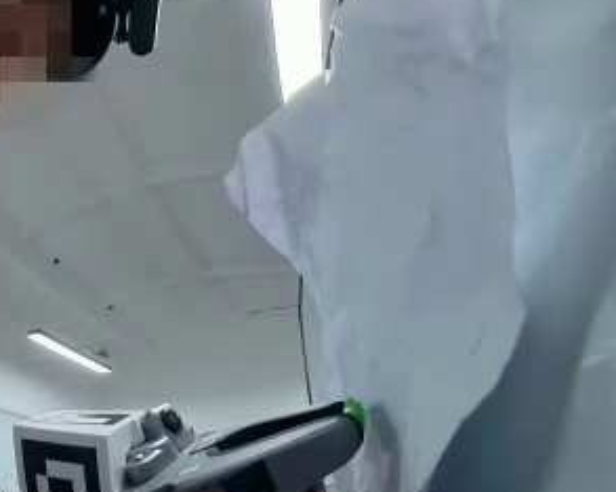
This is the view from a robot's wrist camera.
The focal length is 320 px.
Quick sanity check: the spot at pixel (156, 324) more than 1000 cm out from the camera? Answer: No.
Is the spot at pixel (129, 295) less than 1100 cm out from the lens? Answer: Yes.
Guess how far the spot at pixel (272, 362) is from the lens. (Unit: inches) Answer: About 195.0 in.
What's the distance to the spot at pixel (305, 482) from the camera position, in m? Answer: About 0.142 m.
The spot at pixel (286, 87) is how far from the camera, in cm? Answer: About 165.2 cm.
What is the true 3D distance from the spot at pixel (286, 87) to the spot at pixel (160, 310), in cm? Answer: About 421.5 cm.
